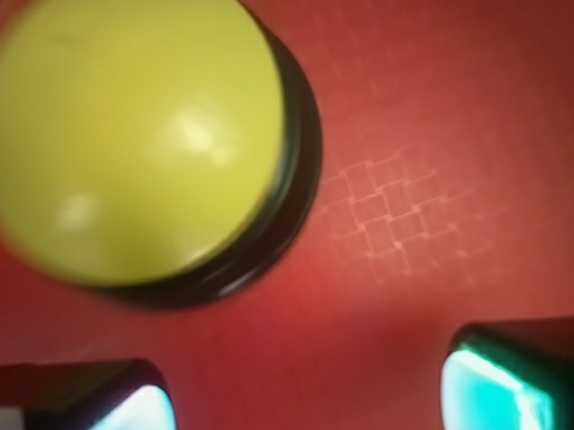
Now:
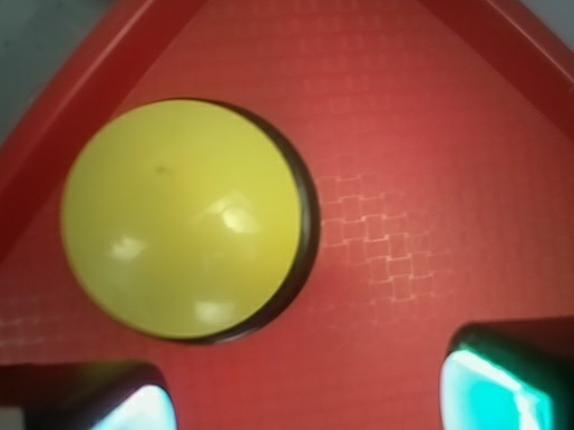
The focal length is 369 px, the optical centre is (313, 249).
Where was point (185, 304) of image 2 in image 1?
[141, 227]
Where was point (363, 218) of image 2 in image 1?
[374, 106]
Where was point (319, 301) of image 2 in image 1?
[343, 224]
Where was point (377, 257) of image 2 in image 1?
[405, 151]
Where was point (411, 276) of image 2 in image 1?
[457, 165]
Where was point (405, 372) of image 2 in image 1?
[483, 294]
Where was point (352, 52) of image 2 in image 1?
out of view
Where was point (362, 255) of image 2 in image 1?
[385, 152]
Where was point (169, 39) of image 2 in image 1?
out of view
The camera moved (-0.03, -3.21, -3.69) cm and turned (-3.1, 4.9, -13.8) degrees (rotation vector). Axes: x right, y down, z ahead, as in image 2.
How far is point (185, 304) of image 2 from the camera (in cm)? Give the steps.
Match in image 1: (141, 227)
Lens distortion: small
Without the rotation = (141, 227) rotated by (3.1, -4.9, 13.8) degrees = (113, 159)
Parallax in y = 159 - 304 = -145 px
Pixels from centre = 159 - 249 = -90 px
Depth = (focal length * move down - pixels from centre * move ahead) / parallax = (369 * (-3.21) - (-90) * (-3.69)) / (-145) = (-1184.49 - 332.1) / (-145) = -1516.59 / (-145) = 10.5 cm
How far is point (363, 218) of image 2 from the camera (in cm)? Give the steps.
Match in image 1: (374, 106)
Lens distortion: small
Without the rotation = (374, 106) rotated by (3.1, -4.9, 13.8) degrees = (378, 100)
Parallax in y = 100 - 218 = -118 px
Pixels from centre = 100 - 249 = -149 px
Depth = (focal length * move down - pixels from centre * move ahead) / parallax = (369 * (-3.21) - (-149) * (-3.69)) / (-118) = (-1184.49 - 549.81) / (-118) = -1734.3 / (-118) = 14.7 cm
